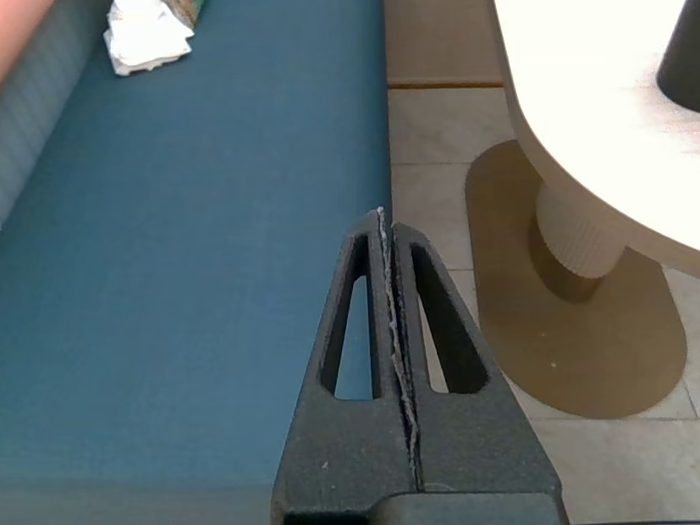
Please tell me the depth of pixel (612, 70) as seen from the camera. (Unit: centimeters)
Around 39.1 centimeters.
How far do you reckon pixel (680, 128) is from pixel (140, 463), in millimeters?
520 millimeters or so.
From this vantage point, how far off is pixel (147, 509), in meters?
Depth: 0.552 meters.
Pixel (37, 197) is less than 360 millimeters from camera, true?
No.
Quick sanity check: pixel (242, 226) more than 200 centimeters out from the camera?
No.
